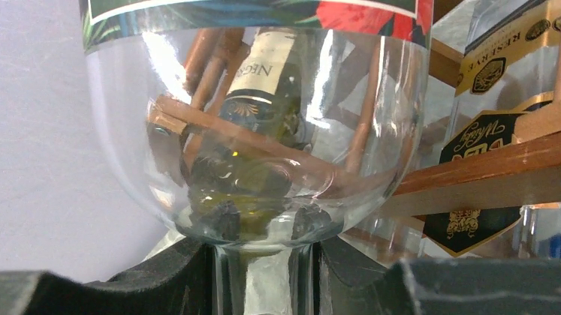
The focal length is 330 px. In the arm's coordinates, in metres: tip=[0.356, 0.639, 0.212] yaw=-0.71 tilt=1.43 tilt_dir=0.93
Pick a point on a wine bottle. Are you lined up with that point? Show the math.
Wine bottle: pixel (233, 178)
Where the gripper would land if lowered vertically: (269, 219)
Offset right in the picture ≈ 0.029 m (measured in the arm's xy plane; from this camera angle, the point appears left of the landing spot)
Offset up in the picture ≈ -0.024 m (measured in the arm's xy plane; from this camera angle, the point appears above the landing spot)
Picture right, in the arm's axes = (cos(yaw), sin(yaw)) = (cos(-0.71), sin(-0.71)) = (0.758, -0.652)
Picture up, in the arm's axes = (-sin(yaw), cos(yaw)) = (0.652, 0.758)
Move = offset right × picture right + offset up × picture up = 0.029 × (0.758, -0.652) + (-0.024) × (0.652, 0.758) = (0.006, -0.037) m
Goal = tip + move = (0.356, 0.639) + (0.006, -0.037) = (0.362, 0.602) m
Length of the move = √(0.006² + (-0.037)²) = 0.037 m
Lined up (within 0.02 m)? 0.037 ≥ 0.02, so no
